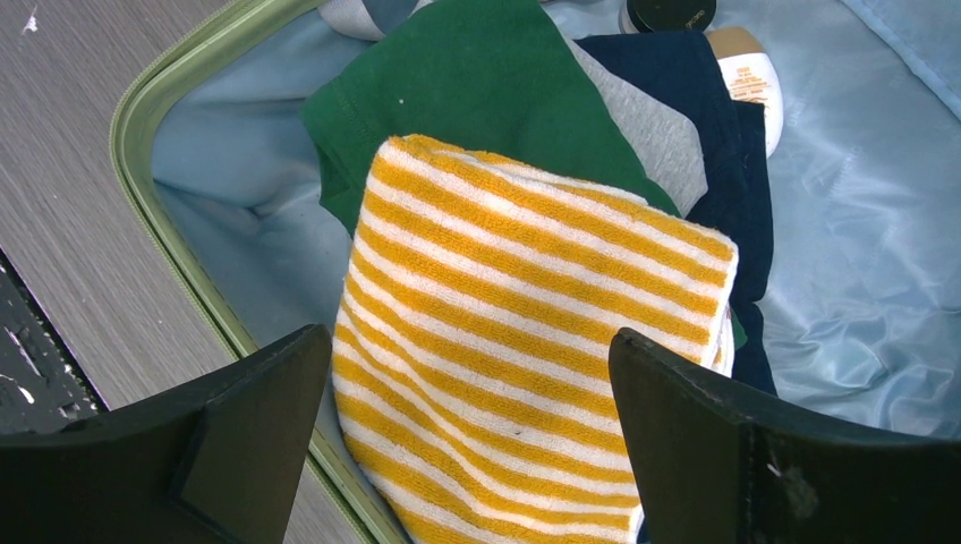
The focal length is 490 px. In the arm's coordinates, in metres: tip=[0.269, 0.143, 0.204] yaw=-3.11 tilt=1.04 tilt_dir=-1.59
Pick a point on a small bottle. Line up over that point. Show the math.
Small bottle: pixel (754, 85)
Spot straight below the gripper: (452, 345)
Gap right in the image ≈ 0.219 m
Gap up in the image ≈ 0.186 m
Image right, in the arm's axes = (cos(yaw), sin(yaw)) = (cos(-3.11), sin(-3.11)) = (-1.000, -0.032)
Image up, in the arm's axes = (-sin(yaw), cos(yaw)) = (0.032, -1.000)
Move = gap right × image right + gap up × image up = 0.219 × (-1.000, -0.032) + 0.186 × (0.032, -1.000) = (-0.213, -0.193) m
Target = tip + move = (0.269, 0.143) + (-0.213, -0.193) = (0.056, -0.050) m
Length of the move = √((-0.213)² + (-0.193)²) = 0.287 m
Lined up already (within 0.02 m)? 0.287 ≥ 0.02, so no
